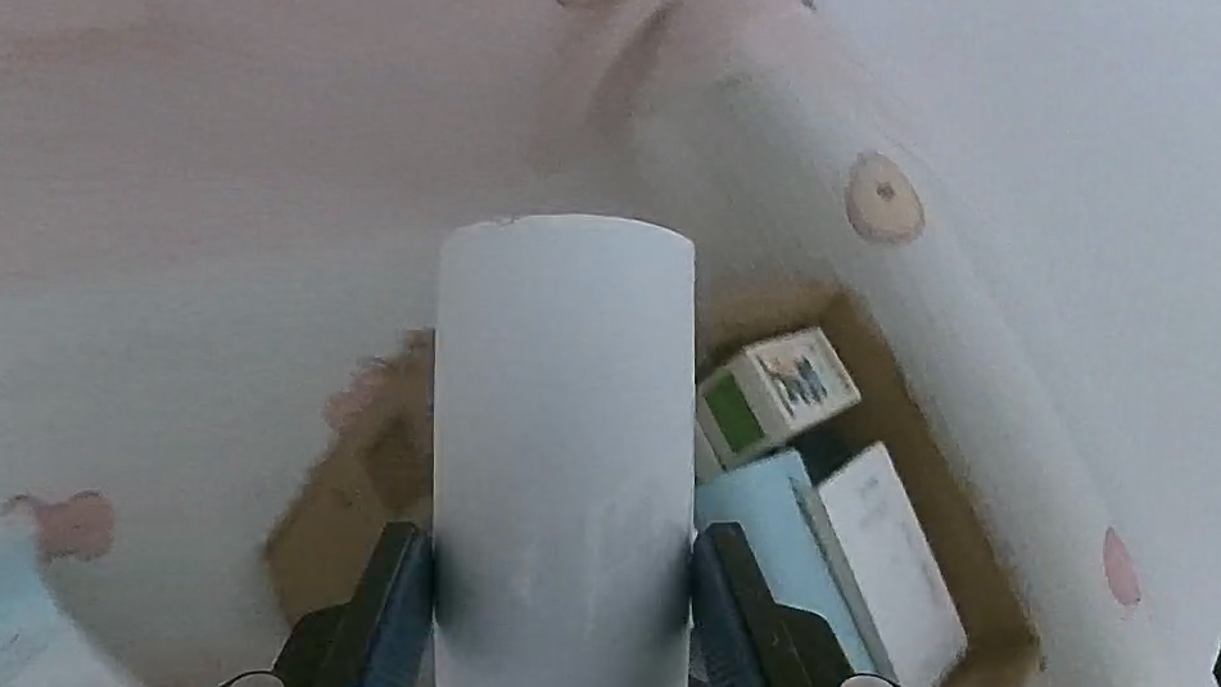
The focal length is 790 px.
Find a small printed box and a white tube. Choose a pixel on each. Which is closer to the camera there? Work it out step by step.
Small printed box: at (786, 383), depth: about 39.0 cm
White tube: at (565, 376), depth: about 11.4 cm
Depths: 11.4 < 39.0
Answer: white tube
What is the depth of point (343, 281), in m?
0.48
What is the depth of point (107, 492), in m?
0.33
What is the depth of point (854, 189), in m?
0.45
